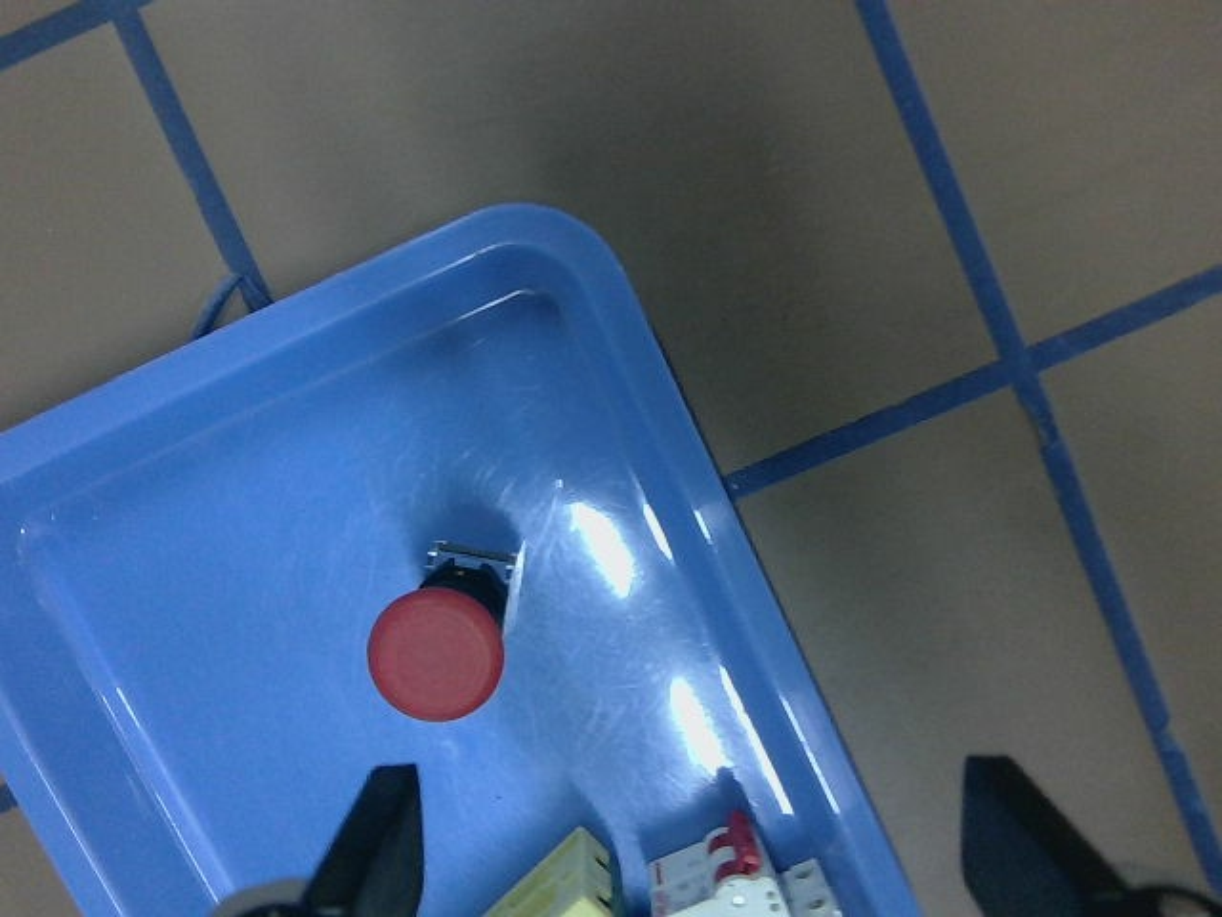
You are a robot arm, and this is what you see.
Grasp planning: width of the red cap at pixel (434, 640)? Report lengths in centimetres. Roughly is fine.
4
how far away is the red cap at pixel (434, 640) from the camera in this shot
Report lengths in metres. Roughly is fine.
0.24
